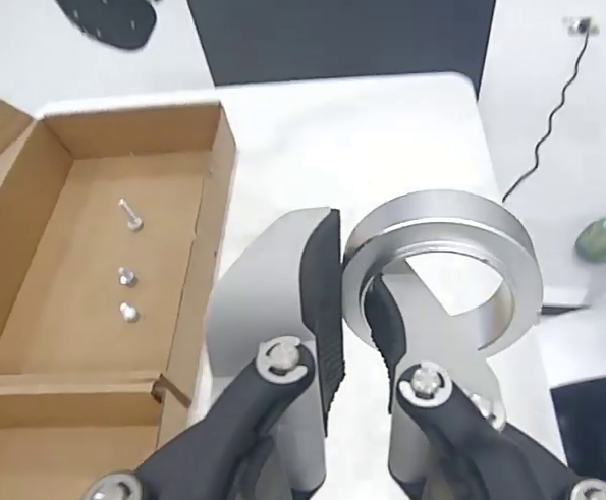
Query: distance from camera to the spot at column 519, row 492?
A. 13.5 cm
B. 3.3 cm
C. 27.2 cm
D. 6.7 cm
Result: D
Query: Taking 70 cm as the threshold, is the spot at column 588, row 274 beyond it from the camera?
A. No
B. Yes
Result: B
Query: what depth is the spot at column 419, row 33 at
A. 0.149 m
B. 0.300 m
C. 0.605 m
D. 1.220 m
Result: D
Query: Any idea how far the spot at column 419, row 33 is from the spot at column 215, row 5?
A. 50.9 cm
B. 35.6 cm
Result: A
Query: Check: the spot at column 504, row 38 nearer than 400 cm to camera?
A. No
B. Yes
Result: B
